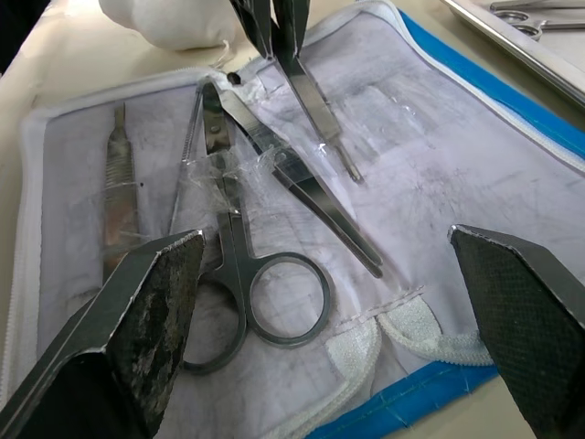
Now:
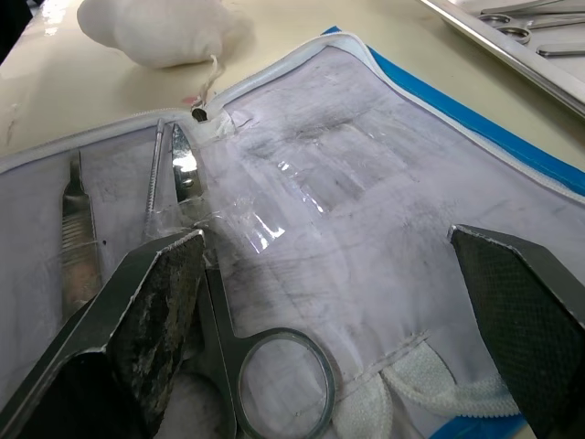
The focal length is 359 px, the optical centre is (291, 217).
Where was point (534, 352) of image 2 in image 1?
on the gripper
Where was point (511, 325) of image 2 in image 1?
on the gripper
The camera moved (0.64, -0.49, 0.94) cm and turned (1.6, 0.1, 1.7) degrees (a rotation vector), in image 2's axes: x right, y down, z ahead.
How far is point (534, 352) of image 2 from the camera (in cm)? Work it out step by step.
Same point in image 1: it moves with the camera, so can't triangulate
Depth ~ 6.5 cm
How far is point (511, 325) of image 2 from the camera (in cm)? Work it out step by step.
Same point in image 1: it moves with the camera, so can't triangulate
Depth ~ 7.3 cm
